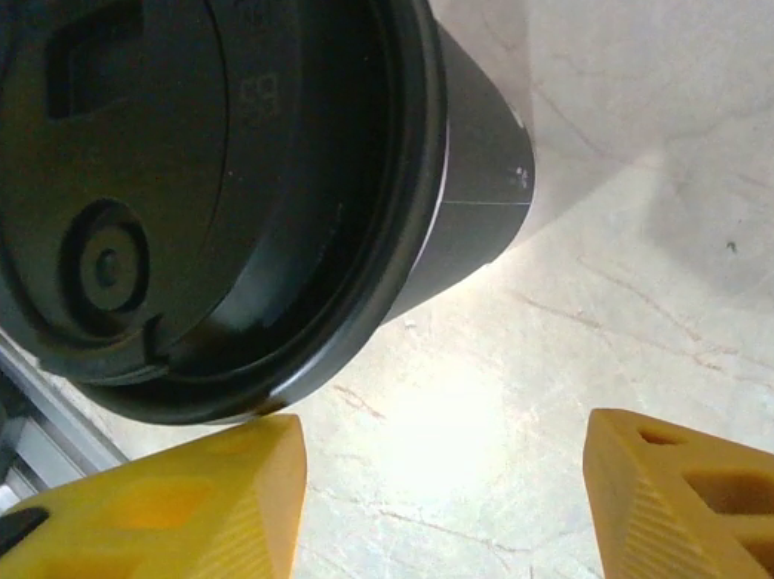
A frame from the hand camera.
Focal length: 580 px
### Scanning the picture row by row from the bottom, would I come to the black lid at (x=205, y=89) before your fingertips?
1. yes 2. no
2.

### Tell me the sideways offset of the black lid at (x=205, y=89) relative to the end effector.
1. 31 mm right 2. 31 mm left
2.

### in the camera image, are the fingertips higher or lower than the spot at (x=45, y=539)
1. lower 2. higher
2.

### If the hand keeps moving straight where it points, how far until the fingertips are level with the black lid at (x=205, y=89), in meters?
0.006 m

